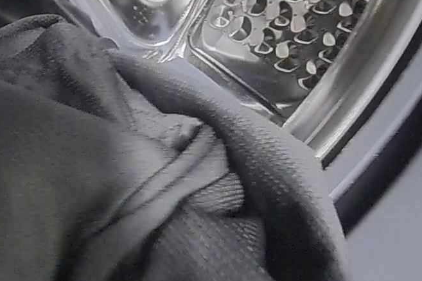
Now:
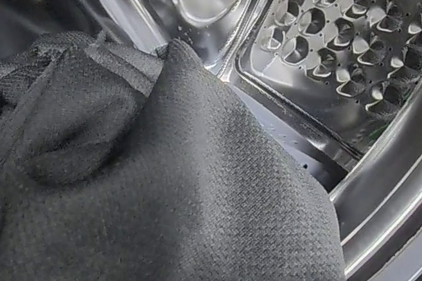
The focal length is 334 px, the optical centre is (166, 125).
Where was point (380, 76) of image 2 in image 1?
[314, 53]
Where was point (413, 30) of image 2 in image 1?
[344, 13]
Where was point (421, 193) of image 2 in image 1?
[321, 157]
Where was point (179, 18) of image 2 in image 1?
out of view
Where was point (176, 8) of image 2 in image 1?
out of view
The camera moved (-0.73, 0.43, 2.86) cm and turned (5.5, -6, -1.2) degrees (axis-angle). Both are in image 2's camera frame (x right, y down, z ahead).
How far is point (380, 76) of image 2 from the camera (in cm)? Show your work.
Same point in image 1: (314, 53)
Lens distortion: too large to triangulate
Depth by eye ≈ 21.3 cm
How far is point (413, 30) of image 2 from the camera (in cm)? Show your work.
Same point in image 1: (344, 13)
Lens distortion: too large to triangulate
Depth by eye ≈ 18.9 cm
